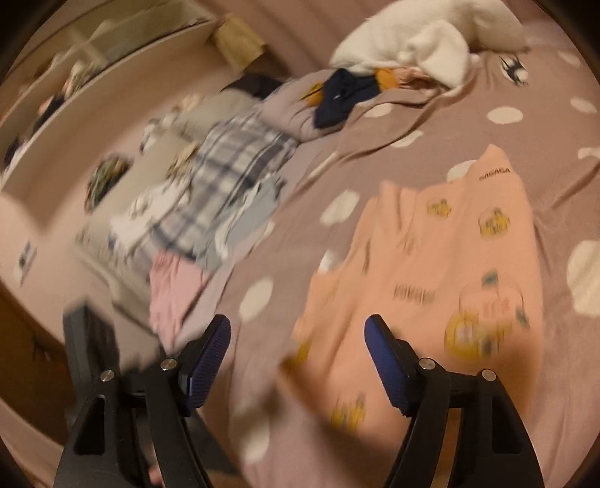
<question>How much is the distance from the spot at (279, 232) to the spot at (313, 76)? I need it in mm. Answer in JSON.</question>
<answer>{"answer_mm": 819}</answer>
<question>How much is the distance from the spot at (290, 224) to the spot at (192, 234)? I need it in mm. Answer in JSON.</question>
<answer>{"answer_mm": 329}</answer>
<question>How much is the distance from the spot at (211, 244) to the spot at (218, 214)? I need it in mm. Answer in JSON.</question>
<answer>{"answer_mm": 96}</answer>
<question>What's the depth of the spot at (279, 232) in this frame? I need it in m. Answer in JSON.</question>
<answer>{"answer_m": 0.402}</answer>
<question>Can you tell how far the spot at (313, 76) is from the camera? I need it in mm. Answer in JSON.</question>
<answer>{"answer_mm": 761}</answer>
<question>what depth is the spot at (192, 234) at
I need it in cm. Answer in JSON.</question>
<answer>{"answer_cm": 57.9}</answer>
